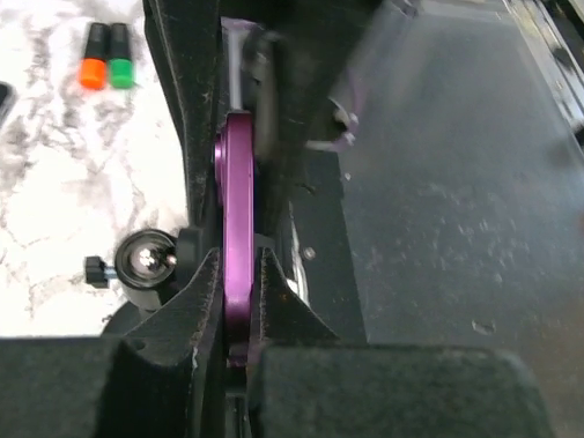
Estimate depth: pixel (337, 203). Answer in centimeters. 51.3 centimeters from the camera.
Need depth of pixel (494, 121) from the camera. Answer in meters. Around 0.652 meters.
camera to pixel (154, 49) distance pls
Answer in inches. Depth: 6.2 inches.
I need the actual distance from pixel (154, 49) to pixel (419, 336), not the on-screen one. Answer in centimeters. Estimated: 39.2 centimeters.
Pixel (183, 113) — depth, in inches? Estimated at 4.7 inches.
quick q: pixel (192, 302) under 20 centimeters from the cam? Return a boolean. True
